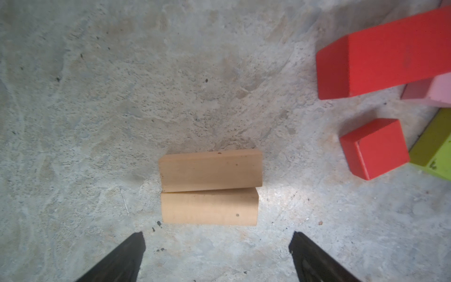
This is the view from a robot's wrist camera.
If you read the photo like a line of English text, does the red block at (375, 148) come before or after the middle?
After
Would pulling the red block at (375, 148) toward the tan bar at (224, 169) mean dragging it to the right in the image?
No
